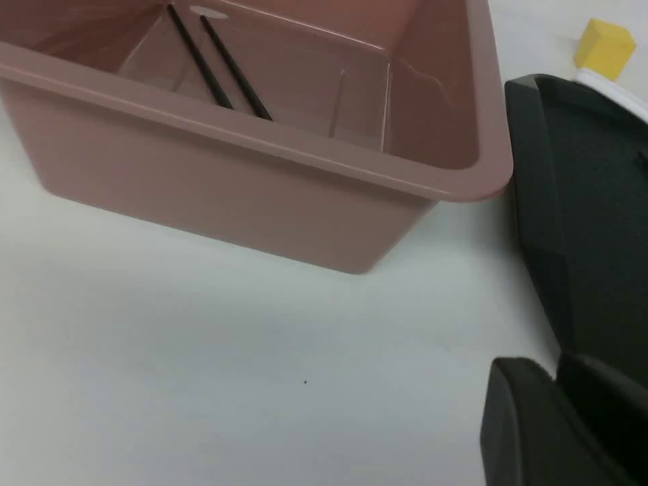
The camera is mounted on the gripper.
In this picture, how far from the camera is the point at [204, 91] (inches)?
15.0 inches
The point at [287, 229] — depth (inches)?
10.8 inches
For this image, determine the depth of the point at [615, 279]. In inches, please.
13.7 inches
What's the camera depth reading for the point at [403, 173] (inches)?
8.5 inches
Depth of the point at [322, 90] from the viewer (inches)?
16.4 inches
